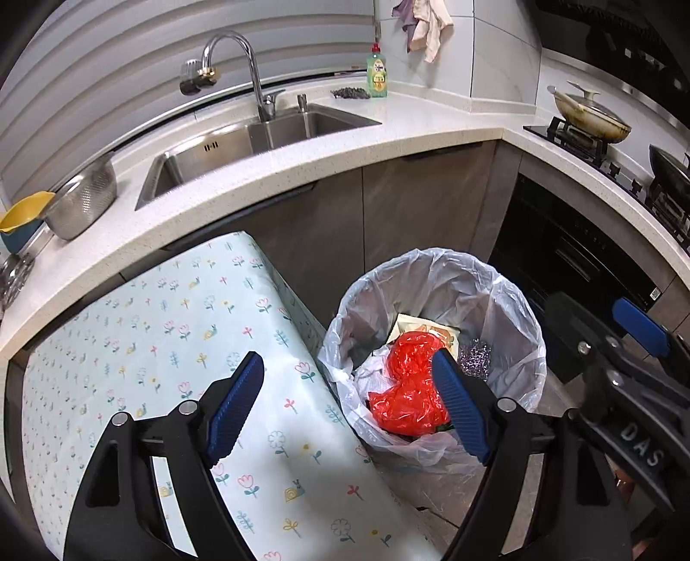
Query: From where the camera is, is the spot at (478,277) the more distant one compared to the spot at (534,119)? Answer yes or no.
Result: No.
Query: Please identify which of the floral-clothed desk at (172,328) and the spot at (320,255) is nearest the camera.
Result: The floral-clothed desk at (172,328).
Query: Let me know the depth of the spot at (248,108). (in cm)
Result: 72.9 cm.
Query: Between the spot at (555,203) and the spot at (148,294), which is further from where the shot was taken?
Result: The spot at (555,203).
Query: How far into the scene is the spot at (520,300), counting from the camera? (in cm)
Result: 27.4 cm.
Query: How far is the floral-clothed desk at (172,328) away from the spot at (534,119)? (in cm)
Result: 135.6 cm.
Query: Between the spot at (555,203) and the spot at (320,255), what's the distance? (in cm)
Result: 68.7 cm.
